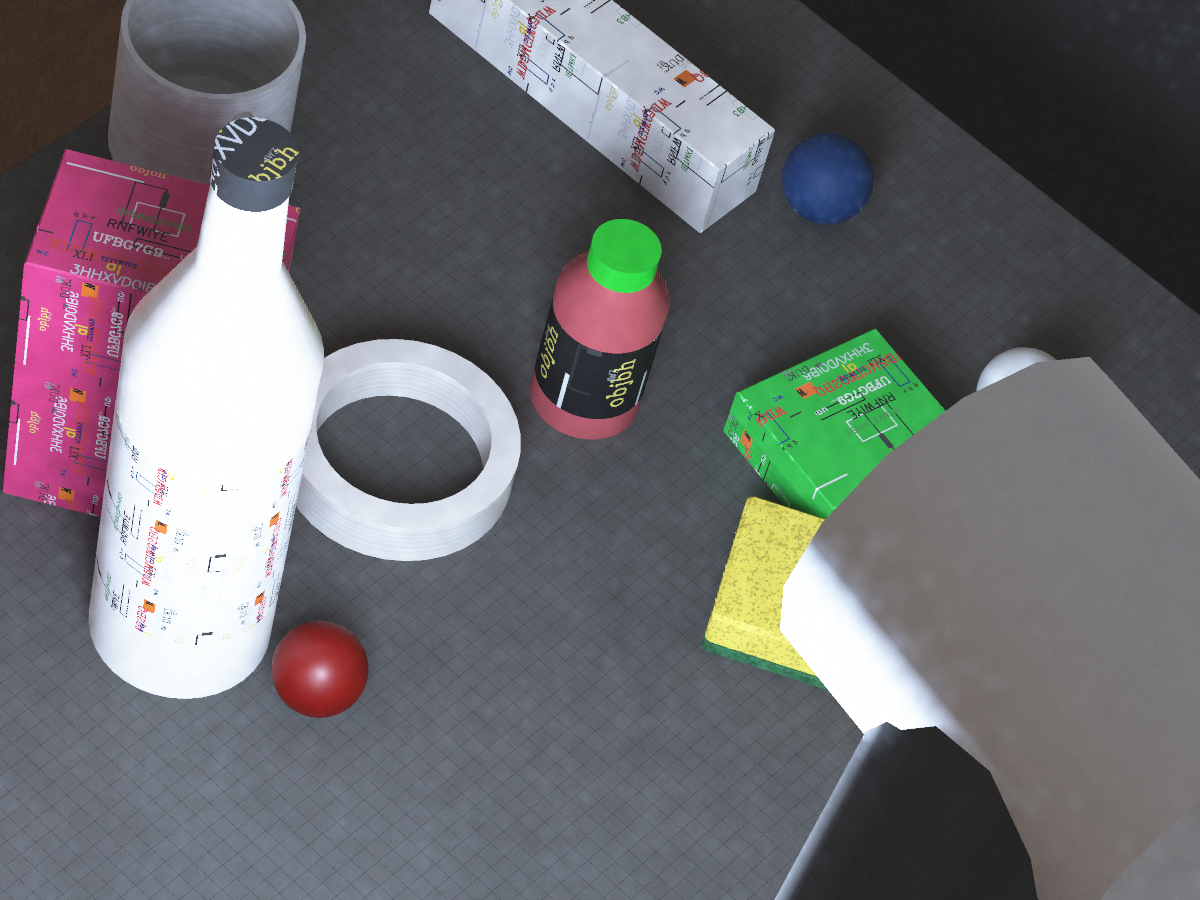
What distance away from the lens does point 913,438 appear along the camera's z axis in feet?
2.982

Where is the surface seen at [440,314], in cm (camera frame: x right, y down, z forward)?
(-7.2, -6.1, 175.1)

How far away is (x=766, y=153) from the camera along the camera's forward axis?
1.804 m

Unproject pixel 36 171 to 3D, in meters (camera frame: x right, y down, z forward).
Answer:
(-0.254, -0.125, 1.759)

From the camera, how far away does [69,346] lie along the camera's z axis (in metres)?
1.565

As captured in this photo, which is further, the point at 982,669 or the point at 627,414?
the point at 627,414

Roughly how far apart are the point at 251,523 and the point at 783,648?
0.257 metres

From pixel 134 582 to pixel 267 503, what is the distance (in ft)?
0.250

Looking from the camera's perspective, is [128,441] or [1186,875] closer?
[1186,875]

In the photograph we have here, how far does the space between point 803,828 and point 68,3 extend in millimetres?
877

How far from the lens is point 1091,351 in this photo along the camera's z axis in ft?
5.925

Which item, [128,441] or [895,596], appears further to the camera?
[128,441]

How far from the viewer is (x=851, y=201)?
1797 mm

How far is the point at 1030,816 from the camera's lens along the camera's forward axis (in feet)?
2.908

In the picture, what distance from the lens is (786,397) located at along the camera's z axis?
1718 mm

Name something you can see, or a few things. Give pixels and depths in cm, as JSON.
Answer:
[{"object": "ball", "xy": [320, 669], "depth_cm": 158.2}, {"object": "mug", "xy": [205, 63], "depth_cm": 179.9}]

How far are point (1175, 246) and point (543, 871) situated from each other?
0.671 metres

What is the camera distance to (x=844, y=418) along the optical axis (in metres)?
1.717
